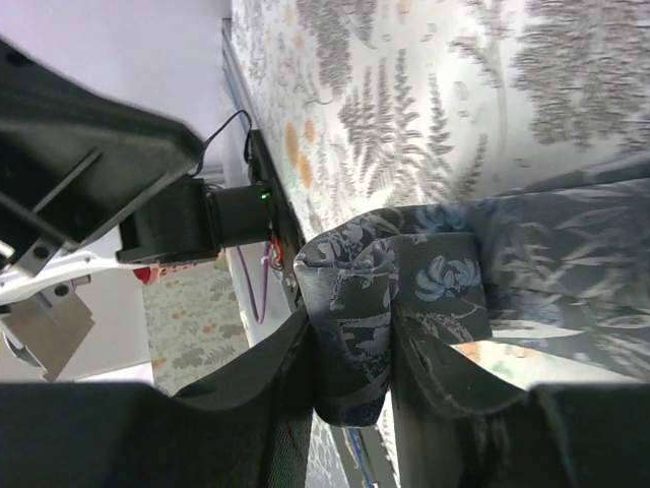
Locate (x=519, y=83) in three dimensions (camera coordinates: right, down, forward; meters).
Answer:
(0.067, -0.055, 0.146)

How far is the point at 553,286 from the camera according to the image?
129mm

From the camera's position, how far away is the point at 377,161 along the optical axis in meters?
0.254

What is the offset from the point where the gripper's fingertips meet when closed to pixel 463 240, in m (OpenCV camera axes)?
(0.040, -0.021, 0.008)

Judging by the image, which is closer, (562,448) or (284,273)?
(562,448)

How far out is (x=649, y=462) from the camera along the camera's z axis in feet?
0.092

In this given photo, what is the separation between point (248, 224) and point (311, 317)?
0.351m

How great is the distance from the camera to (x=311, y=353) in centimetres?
11.2

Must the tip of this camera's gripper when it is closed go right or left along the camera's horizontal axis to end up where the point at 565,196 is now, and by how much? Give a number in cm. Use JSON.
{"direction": "right", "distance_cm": 5.8}

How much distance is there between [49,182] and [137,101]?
0.545 meters

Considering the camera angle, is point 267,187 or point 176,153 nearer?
point 176,153

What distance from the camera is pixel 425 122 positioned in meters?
0.202

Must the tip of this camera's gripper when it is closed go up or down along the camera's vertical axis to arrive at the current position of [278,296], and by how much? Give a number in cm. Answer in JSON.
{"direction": "down", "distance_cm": 4.5}

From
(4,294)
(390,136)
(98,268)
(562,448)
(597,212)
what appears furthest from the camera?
(4,294)

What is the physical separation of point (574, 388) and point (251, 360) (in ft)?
0.218

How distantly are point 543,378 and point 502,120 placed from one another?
9.7 cm

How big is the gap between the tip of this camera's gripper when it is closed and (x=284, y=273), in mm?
344

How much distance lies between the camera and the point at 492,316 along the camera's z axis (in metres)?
0.163

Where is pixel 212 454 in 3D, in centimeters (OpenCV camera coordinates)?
(-1.2, 2.3, 4.8)

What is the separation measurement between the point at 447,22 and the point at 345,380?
0.481 feet

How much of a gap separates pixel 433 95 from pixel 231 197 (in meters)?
0.298

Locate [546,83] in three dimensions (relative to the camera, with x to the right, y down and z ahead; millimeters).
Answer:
(71, -51, 135)

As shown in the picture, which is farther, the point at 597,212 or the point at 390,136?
the point at 390,136

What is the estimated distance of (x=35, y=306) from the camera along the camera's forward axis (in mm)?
812

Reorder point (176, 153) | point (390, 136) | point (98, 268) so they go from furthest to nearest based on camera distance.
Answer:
1. point (98, 268)
2. point (390, 136)
3. point (176, 153)

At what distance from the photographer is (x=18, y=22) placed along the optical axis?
545mm

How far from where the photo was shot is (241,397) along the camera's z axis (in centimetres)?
6.4
